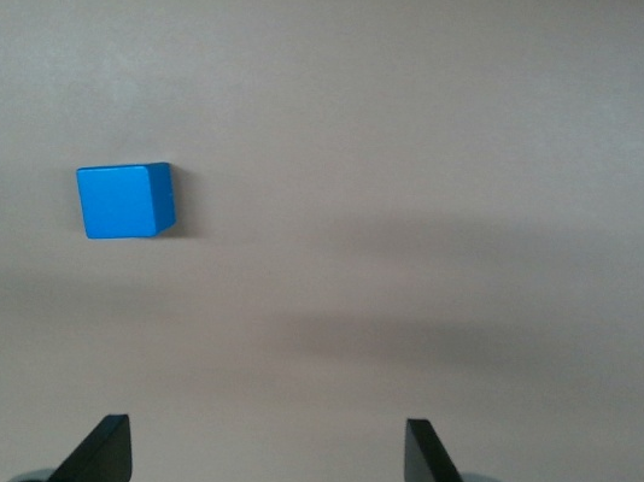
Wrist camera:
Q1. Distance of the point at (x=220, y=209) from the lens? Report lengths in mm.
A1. 361

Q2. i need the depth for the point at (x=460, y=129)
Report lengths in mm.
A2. 354

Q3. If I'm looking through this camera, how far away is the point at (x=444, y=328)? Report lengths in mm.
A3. 386

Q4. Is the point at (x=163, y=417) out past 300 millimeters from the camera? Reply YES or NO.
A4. YES

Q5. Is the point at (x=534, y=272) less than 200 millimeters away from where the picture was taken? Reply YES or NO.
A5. NO

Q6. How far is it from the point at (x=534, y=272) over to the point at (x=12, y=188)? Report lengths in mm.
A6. 417

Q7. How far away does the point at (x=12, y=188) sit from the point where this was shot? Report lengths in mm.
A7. 353

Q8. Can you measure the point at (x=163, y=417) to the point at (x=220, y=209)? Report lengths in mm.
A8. 192

